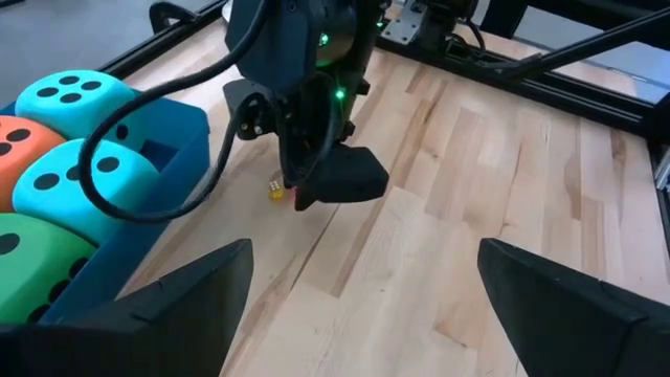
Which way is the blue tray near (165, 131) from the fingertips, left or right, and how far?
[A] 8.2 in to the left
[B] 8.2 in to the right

A

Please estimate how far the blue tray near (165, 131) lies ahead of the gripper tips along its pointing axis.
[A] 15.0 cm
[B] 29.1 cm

B

